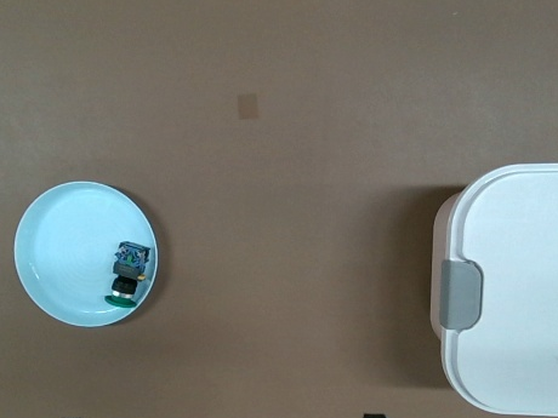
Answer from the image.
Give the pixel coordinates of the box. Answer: (544, 291)
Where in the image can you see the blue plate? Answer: (89, 255)
